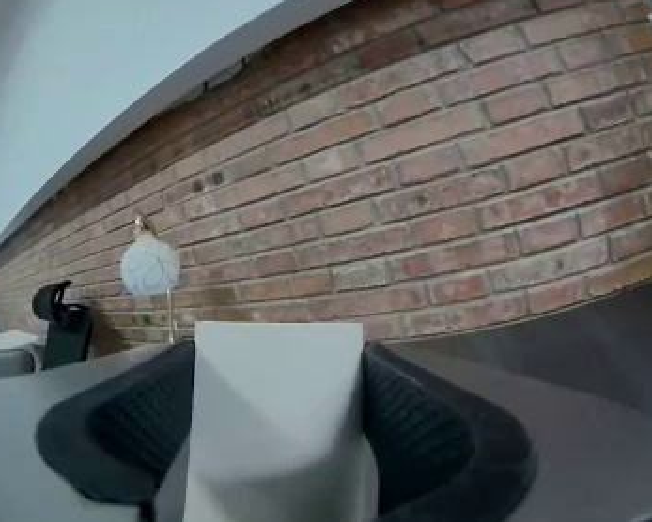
* **the spot at pixel (175, 222) camera depth:** 0.710 m
* **deeper object, the spot at pixel (275, 25) vs the spot at pixel (397, 325):** the spot at pixel (397, 325)
* **distance camera to the spot at pixel (538, 205):** 0.453 m
